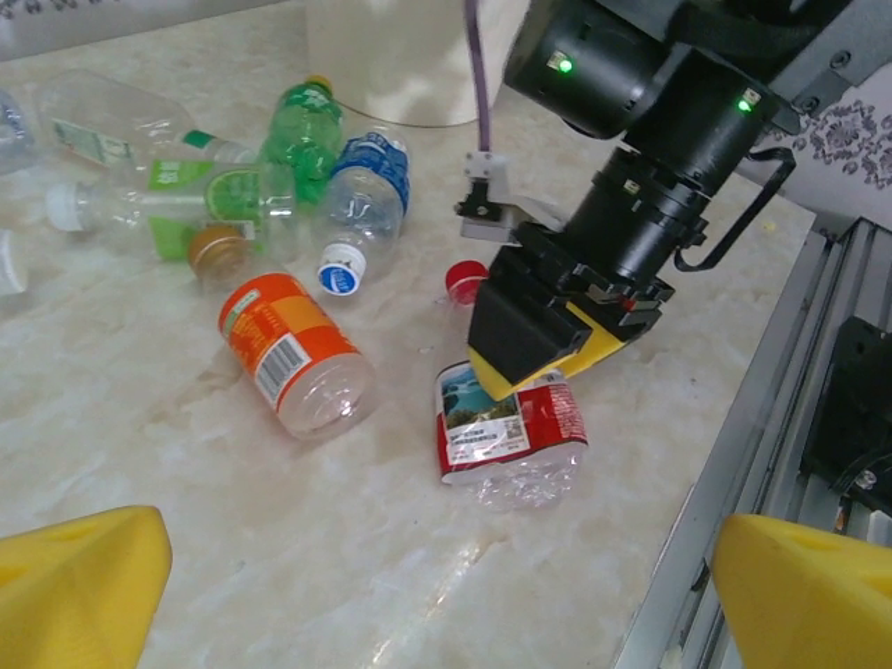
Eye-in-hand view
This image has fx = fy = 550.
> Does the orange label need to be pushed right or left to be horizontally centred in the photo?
right
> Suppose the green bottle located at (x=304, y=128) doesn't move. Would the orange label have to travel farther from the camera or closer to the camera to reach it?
farther
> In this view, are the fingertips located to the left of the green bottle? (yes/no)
no
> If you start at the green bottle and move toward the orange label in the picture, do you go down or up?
down
